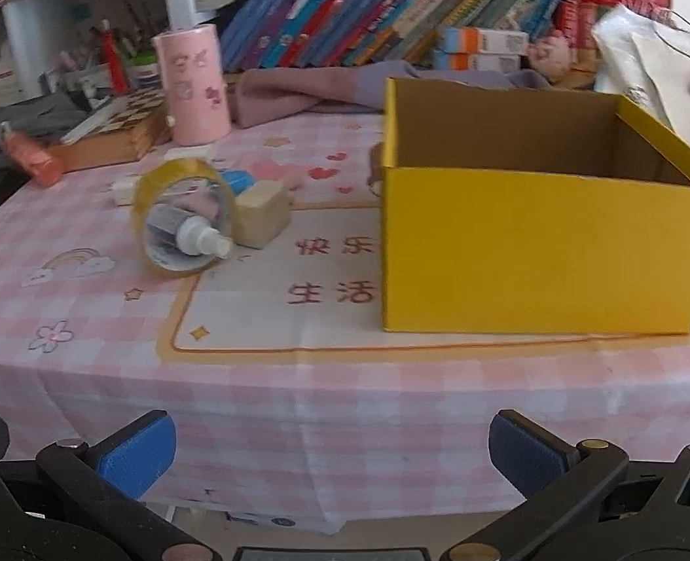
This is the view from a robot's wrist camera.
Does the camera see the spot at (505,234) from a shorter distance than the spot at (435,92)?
Yep
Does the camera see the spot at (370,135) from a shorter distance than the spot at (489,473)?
Nope
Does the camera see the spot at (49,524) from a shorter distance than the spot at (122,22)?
Yep
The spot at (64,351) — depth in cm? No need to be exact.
32 cm
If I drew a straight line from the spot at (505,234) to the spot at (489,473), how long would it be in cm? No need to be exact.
17 cm
